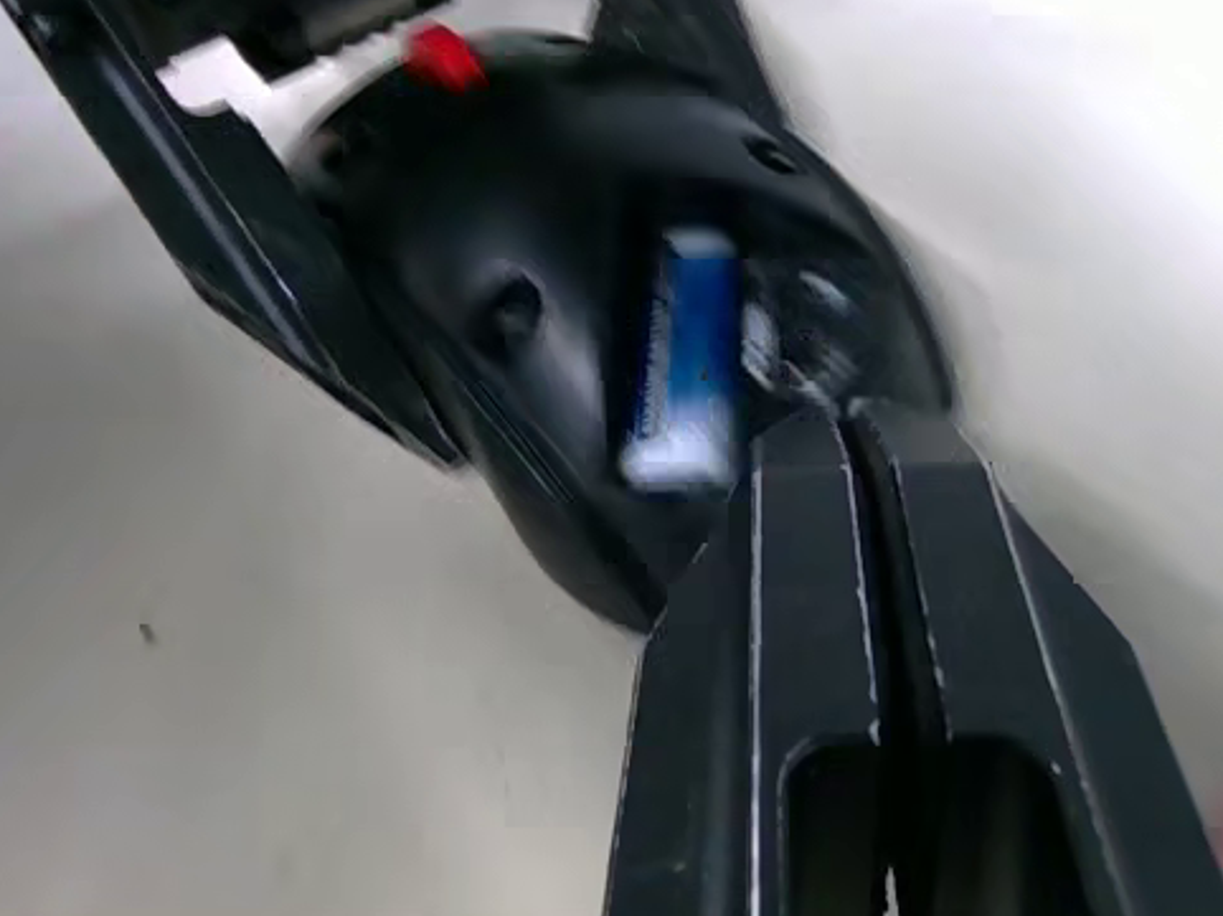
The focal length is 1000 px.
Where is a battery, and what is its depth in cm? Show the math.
Location: (686, 364)
Endpoints: (646, 355), (739, 368)
Size in pixels = sqrt((739 - 646)^2 + (368 - 355)^2) = 94 px
Real size ≈ 1.0 cm
Depth = focal length * real size / size in pixels = 1000 * 1.0 / 94 = 10.6 cm
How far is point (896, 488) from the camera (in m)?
0.079
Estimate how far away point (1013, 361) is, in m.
0.128
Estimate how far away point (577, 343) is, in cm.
10.8
